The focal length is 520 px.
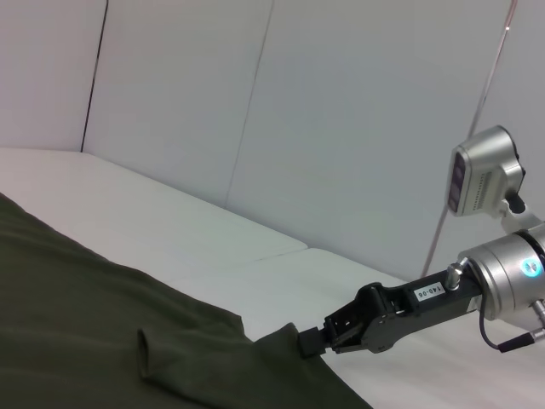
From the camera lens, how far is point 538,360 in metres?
0.618

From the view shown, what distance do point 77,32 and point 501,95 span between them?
0.813 m

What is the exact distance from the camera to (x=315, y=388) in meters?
0.407

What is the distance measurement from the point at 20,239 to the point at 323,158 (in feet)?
1.648

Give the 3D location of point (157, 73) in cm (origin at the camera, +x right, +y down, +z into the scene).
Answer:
(-22.3, -27.4, 106.3)

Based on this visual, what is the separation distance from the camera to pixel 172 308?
0.490m

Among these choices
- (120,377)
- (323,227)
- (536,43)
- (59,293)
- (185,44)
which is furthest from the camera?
(185,44)

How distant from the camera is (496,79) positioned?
29.27 inches

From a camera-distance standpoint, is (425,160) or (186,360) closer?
(186,360)

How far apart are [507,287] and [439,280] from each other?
5.0 centimetres

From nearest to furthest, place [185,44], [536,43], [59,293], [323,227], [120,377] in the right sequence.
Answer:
[120,377] → [59,293] → [536,43] → [323,227] → [185,44]

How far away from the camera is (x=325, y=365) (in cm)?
42.9

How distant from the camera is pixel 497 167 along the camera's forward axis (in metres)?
0.462

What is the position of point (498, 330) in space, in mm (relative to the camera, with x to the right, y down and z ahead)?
(307, 162, 694)

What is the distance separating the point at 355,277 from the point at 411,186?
0.172m

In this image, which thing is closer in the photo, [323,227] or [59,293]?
[59,293]

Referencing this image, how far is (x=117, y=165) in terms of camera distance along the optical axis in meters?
1.130

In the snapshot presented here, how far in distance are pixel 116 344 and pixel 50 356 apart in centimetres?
5.0

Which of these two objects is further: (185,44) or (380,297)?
(185,44)

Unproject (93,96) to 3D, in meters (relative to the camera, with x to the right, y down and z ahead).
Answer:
(-0.381, -0.245, 1.147)

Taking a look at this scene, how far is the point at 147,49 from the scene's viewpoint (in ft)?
3.505

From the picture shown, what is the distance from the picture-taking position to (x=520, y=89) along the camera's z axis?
2.390 ft

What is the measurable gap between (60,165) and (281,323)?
2.065ft
